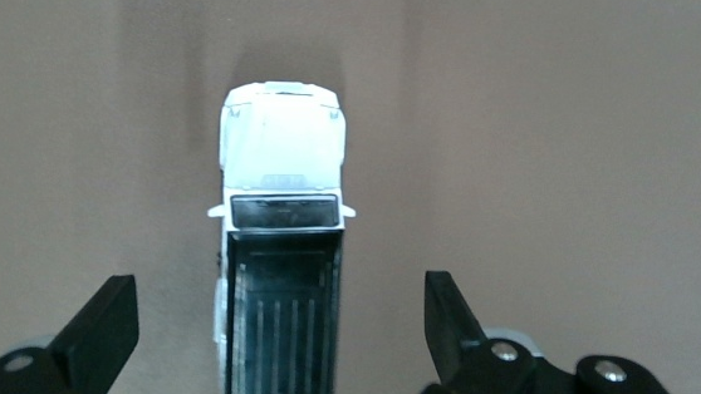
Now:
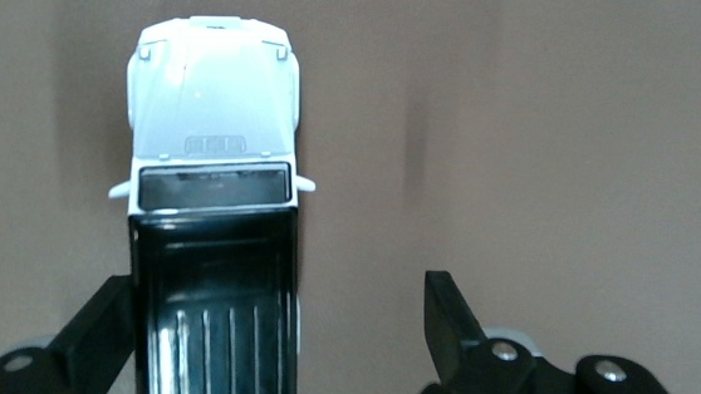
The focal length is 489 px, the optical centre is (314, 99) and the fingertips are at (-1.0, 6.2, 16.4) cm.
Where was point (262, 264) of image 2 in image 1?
[317, 269]
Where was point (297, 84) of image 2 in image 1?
[343, 135]
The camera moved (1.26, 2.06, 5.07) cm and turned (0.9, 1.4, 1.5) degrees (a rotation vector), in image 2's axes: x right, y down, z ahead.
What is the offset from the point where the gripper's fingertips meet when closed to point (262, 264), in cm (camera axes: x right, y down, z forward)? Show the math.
In image 1: (317, 269)
Lens distortion: small
Corrected for the turn = (317, 269) rotated by (-0.9, -1.4, -1.5) degrees = (310, 278)
Parallax in x = 310 - 262 = 48 px
Pixels from centre = 310 - 314 = -4 px
Depth = (focal length × move right - pixels from centre × move ahead) / parallax = (489 × 1.26 - (-4) × 5.07) / 48 = (616.14 - (-20.28)) / 48 = 636.42 / 48 = 13.3 cm
Right of the camera = (x - centre x) × depth / focal length = (262 - 314) × 13.3 / 489 = -1.4 cm
Down from the camera = (y - centre y) × depth / focal length = (264 - 99) × 13.3 / 489 = 4.5 cm
From the fingertips = (right, down, depth) - fingertips = (-1.4, 4.5, 13.3) - (-1.0, 6.2, 16.4) = (-0.4, -1.7, -3.1) cm
Is that point where the fingertips would close? no
